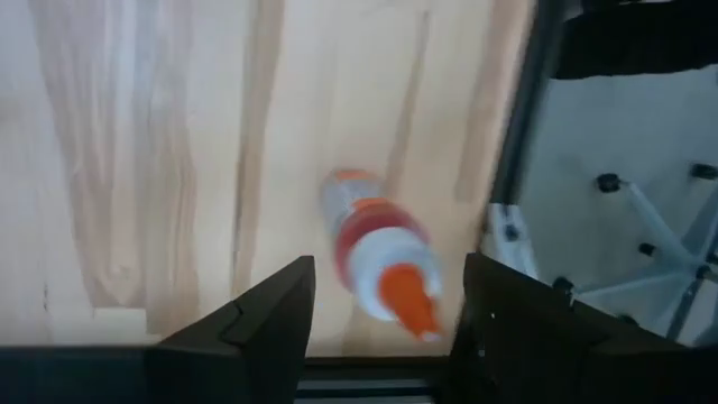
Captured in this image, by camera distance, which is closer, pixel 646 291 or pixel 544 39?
pixel 544 39

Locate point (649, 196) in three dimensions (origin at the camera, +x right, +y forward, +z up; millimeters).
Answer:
(1011, 1262, 30)

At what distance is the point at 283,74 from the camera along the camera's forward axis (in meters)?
0.176

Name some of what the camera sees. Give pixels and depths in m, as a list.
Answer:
- small orange-capped bottle [376,253]: 0.111 m

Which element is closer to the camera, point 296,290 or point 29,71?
point 296,290

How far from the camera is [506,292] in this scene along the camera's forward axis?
8.2 cm

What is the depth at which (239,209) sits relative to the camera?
190 mm

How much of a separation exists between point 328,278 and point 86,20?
0.167 meters

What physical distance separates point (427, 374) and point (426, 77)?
0.593ft

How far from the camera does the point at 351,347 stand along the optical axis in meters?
0.227

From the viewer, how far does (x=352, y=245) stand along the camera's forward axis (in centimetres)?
11.8

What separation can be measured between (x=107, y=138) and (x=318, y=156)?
99 millimetres

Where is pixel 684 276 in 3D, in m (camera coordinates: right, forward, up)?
(1.212, 1.345, -0.266)

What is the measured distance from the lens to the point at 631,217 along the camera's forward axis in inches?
50.03

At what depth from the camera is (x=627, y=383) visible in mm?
50

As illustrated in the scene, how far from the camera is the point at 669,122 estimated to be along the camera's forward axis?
119.1 centimetres

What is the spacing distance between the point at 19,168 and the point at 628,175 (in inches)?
59.16

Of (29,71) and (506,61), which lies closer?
(29,71)
